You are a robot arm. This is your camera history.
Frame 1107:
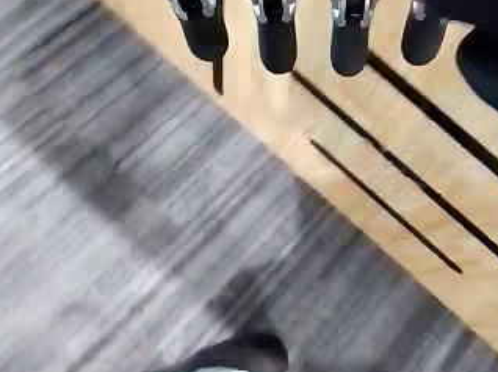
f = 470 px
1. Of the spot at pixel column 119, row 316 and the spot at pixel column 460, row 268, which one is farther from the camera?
The spot at pixel column 119, row 316.
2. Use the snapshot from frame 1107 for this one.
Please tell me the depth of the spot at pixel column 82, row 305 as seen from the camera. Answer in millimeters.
658 millimetres.
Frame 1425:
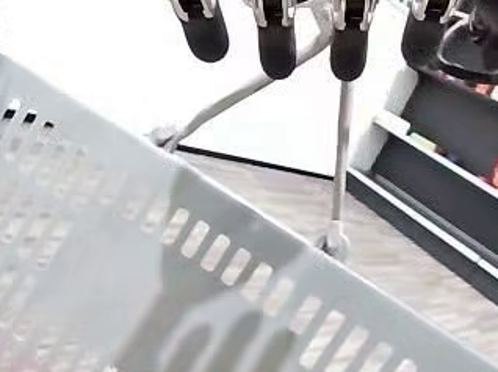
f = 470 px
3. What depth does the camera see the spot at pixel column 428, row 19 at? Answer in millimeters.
180 millimetres.
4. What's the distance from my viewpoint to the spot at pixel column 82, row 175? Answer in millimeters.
282 millimetres.
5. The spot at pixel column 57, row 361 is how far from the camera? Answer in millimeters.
281 millimetres.
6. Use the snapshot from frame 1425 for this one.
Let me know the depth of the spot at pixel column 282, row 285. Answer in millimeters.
235 millimetres.
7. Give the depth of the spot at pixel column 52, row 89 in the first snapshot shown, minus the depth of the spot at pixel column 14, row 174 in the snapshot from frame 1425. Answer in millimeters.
455 millimetres.
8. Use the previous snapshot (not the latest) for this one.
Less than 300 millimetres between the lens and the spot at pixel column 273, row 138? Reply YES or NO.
NO.
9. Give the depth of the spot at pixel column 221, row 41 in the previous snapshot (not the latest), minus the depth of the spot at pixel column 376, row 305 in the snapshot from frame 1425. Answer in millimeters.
-44 millimetres.
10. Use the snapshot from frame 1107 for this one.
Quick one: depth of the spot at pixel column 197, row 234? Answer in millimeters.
696 millimetres.
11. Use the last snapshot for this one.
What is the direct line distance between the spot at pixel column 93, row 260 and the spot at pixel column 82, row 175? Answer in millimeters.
47 millimetres.
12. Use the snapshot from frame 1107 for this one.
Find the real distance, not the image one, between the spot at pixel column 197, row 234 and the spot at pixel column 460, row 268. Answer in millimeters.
378 millimetres.
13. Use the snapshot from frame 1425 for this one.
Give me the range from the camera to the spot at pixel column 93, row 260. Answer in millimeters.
278 millimetres.
